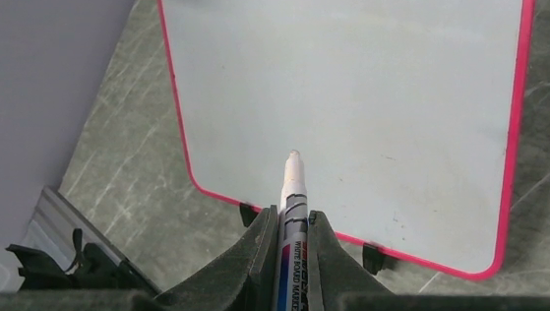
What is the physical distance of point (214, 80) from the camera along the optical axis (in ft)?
1.408

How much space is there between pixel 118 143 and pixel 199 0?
1.148ft

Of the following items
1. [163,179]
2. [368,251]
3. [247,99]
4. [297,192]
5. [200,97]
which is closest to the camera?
[297,192]

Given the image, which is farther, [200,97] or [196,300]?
[200,97]

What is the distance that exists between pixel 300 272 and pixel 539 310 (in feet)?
0.273

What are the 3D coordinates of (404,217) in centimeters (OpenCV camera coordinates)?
(10.4, 4.9, 33.1)

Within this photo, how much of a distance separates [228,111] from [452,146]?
0.734ft

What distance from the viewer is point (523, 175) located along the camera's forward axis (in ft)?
1.069

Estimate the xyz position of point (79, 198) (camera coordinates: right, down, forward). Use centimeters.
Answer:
(-31.9, 7.0, 72.4)

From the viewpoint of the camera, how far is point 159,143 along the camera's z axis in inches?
24.49

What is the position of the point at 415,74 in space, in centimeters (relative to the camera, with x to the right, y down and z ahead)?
(9.7, -5.6, 28.8)

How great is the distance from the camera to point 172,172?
0.592m

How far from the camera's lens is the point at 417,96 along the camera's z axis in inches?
11.52

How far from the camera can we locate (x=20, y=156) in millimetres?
749

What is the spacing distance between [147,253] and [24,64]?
371 millimetres

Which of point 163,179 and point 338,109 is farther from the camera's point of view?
point 163,179

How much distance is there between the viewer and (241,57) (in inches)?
15.54

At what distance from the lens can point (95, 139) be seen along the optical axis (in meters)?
0.732

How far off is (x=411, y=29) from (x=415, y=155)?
90mm

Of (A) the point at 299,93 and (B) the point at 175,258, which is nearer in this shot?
(A) the point at 299,93

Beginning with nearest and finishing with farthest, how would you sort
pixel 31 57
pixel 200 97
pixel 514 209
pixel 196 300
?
pixel 196 300 → pixel 514 209 → pixel 200 97 → pixel 31 57

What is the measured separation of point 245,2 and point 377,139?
163mm

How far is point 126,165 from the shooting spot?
66.1 centimetres
